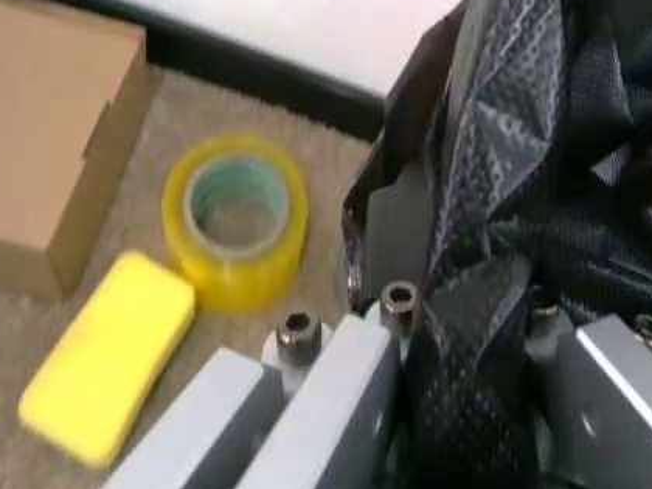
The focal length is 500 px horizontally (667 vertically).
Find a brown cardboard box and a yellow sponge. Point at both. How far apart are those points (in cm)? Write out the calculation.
Brown cardboard box: pixel (27, 92), depth ≈ 40.9 cm
Yellow sponge: pixel (81, 402), depth ≈ 33.4 cm
Gap in the image plane ≈ 19.0 cm
Depth gap = 40.9 - 33.4 = 7.5 cm
Total distance = √(gap in the image plane² + depth gap²) = √(19.0² + 7.5²) = 20.4 cm
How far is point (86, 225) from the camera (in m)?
0.405
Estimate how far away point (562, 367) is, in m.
0.088
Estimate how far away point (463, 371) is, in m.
0.083
